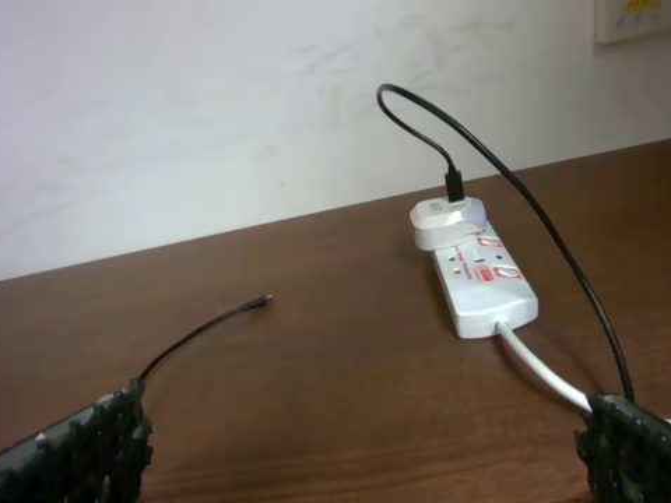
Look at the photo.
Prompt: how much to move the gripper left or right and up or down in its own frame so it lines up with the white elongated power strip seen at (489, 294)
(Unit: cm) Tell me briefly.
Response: Go 9.5 cm to the right and 10.7 cm down.

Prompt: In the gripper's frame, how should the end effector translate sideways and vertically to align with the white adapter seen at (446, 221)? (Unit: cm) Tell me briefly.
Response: Go 7.1 cm to the right and 7.8 cm down.

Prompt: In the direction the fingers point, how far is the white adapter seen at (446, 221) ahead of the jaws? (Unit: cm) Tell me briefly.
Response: About 32.0 cm, forward only.

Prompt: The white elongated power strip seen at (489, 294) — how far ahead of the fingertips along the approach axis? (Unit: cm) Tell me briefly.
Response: 23.7 cm more.

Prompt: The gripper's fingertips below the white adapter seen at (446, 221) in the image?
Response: Yes.

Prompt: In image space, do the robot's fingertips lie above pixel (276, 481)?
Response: Yes.

